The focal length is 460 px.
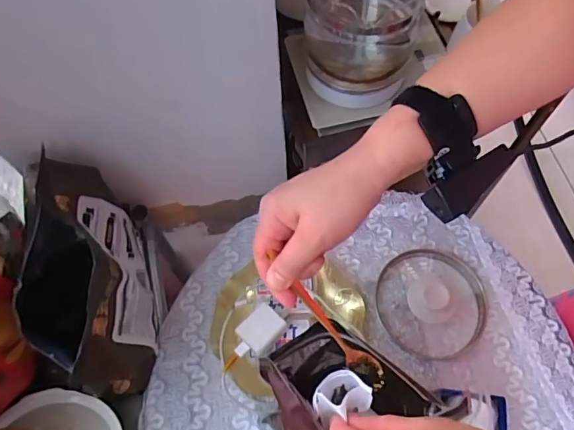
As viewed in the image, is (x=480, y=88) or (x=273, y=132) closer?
(x=480, y=88)

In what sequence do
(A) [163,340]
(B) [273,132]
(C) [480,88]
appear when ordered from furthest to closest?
(B) [273,132]
(A) [163,340]
(C) [480,88]

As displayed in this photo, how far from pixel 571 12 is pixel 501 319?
445 millimetres

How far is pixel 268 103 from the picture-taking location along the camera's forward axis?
0.65m

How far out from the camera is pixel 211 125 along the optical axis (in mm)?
654

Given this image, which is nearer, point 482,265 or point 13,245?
point 13,245

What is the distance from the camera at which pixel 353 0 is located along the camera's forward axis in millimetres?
628

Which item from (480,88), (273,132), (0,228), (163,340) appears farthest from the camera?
(273,132)

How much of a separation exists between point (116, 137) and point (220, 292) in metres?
0.25

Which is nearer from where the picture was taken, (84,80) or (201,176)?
(84,80)

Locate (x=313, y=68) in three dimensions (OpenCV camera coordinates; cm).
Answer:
(3.7, -20.3, 63.9)

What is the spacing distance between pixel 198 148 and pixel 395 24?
12.65 inches

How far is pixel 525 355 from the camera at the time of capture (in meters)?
0.61

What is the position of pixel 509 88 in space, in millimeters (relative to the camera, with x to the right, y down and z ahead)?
(157, -89, 319)

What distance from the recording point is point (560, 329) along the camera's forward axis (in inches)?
24.27

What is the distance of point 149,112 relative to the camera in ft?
2.00

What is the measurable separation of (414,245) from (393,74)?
0.830ft

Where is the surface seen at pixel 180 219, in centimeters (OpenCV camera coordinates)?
(-18.7, 0.8, 83.3)

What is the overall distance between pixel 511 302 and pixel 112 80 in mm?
599

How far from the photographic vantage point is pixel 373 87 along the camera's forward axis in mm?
625

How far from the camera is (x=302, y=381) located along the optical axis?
0.41 metres

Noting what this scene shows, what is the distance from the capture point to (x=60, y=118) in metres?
0.58

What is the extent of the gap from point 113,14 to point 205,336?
1.330 ft
